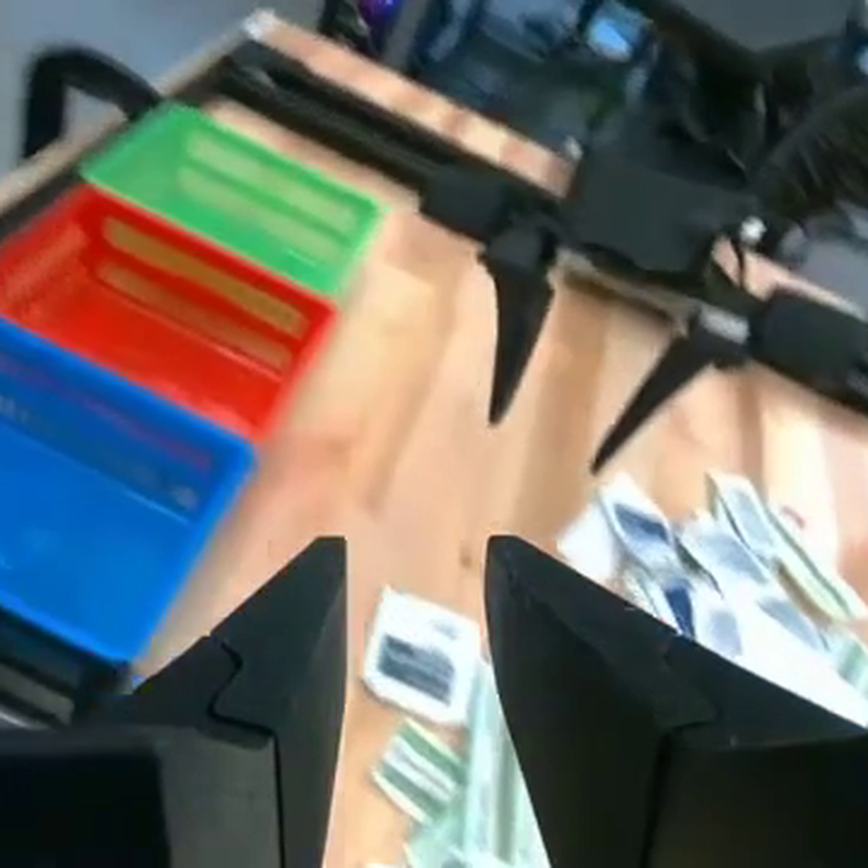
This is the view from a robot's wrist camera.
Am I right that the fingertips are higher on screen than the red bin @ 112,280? No.
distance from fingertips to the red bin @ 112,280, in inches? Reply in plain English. The separation between the fingertips and the red bin @ 112,280 measures 14.9 inches.
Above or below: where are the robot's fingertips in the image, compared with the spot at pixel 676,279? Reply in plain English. The robot's fingertips appear below the spot at pixel 676,279 in the image.
